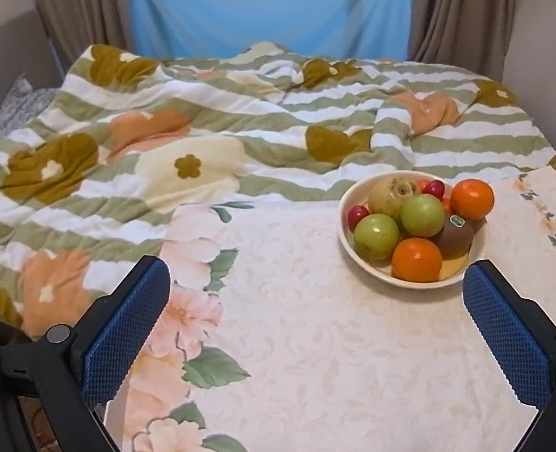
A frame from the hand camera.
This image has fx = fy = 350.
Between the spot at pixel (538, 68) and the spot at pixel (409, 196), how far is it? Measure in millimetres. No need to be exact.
Close to 1133mm.
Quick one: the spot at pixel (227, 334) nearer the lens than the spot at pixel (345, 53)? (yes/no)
yes
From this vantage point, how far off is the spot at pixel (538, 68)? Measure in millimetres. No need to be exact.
Around 967mm.
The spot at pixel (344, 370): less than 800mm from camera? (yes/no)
yes
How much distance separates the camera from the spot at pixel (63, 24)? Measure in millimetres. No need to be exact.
Around 1163mm.
